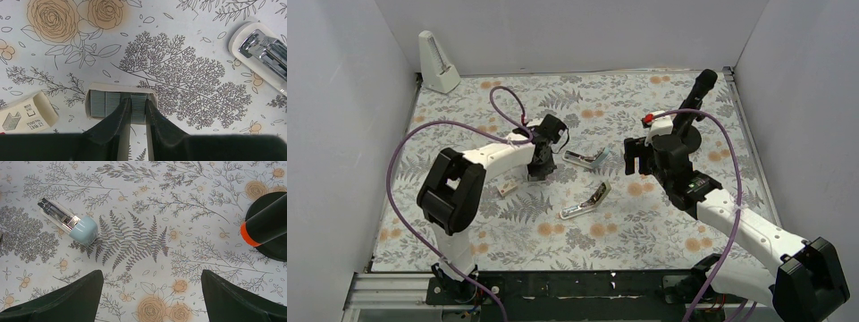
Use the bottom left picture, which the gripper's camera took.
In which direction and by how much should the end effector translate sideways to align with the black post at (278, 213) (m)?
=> Approximately 0.123 m to the right.
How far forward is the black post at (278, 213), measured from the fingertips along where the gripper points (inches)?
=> That'd be 2.6 in.
